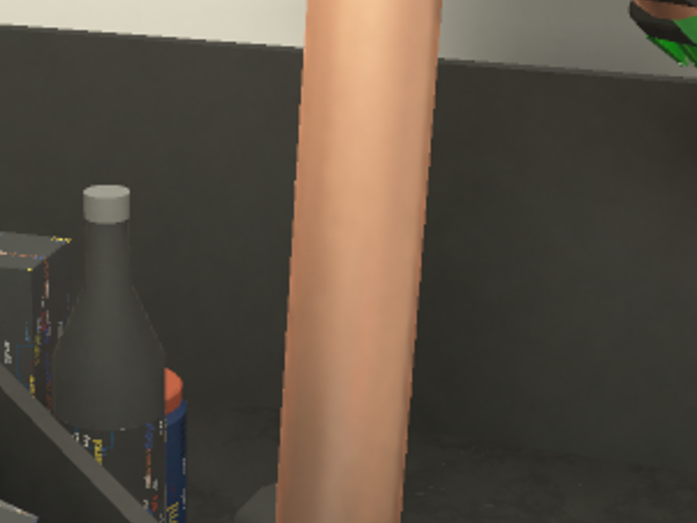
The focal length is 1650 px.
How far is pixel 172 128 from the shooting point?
1.426m

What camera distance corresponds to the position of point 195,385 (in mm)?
1498

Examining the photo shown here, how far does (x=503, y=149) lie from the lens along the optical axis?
1353 millimetres

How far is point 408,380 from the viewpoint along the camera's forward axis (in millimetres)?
933

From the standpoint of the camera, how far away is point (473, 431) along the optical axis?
1.438 metres

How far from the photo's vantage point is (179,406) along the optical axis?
121.6cm

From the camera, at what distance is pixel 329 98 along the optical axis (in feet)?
2.849

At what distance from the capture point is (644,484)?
53.97 inches

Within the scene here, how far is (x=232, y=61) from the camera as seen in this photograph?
1392 millimetres
